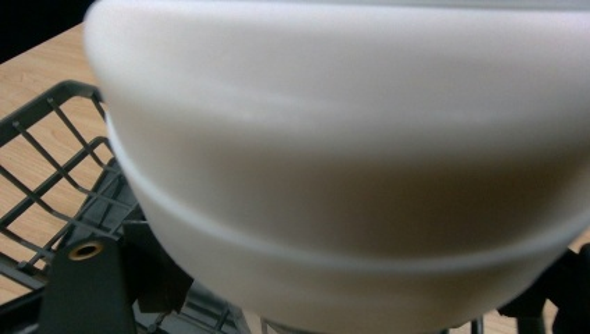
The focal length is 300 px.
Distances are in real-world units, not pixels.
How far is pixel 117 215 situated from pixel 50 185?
4.5cm

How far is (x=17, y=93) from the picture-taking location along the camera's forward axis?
1.131 ft

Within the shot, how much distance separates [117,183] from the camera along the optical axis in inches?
8.04

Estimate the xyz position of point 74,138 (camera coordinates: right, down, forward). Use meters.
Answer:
(-0.212, -0.027, 0.289)

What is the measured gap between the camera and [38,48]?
416 mm

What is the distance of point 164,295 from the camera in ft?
0.253

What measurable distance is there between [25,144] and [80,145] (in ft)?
0.181

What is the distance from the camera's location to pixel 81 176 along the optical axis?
25.6 centimetres

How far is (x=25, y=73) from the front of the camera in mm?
375

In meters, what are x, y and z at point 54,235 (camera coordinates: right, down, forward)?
(-0.172, 0.050, 0.216)

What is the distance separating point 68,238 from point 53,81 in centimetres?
25.1

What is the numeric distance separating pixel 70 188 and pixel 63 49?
27.5 cm

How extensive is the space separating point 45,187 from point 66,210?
0.070 m

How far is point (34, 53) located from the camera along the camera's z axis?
0.406 m

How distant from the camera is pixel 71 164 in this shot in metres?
0.184

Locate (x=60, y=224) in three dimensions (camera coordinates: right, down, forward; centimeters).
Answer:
(-17.4, 4.3, 22.4)

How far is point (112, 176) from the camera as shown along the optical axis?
0.205 metres
